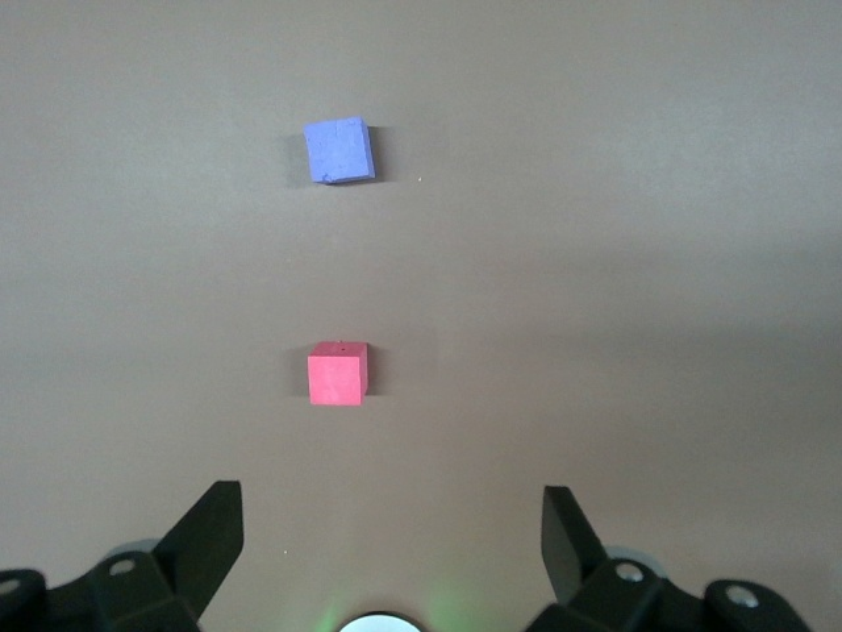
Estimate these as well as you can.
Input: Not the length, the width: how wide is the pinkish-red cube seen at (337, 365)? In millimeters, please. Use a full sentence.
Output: For the pinkish-red cube seen at (337, 365), the width is 66 millimeters.
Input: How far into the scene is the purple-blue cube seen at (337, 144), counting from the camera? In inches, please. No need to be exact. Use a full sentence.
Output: In camera coordinates, the purple-blue cube seen at (337, 144) has a depth of 21 inches.
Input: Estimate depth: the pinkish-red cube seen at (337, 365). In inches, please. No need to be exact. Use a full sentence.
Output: In camera coordinates, the pinkish-red cube seen at (337, 365) has a depth of 23 inches.
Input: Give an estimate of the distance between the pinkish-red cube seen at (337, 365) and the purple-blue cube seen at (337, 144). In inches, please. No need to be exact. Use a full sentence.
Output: The real-world distance between the pinkish-red cube seen at (337, 365) and the purple-blue cube seen at (337, 144) is approximately 9 inches.
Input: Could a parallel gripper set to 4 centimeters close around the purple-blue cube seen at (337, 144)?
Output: No
